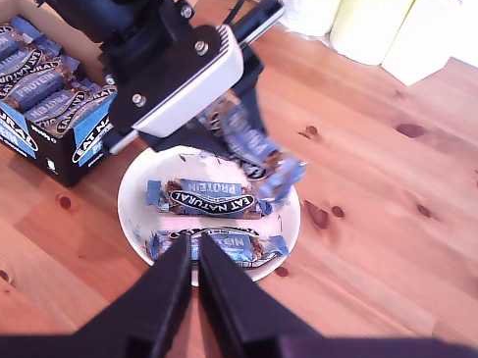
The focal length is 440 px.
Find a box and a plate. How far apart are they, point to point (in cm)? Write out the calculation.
Box: at (421, 50), depth ≈ 65.1 cm
Plate: at (142, 220), depth ≈ 47.6 cm
Difference in the image plane ≈ 44.8 cm
Depth difference = 65.1 - 47.6 = 17.5 cm
Distance = √(difference in the image plane² + depth difference²) = √(44.8² + 17.5²) = 48.1 cm
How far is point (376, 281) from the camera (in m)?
0.469
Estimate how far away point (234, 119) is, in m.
0.367
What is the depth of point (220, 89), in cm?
24.4
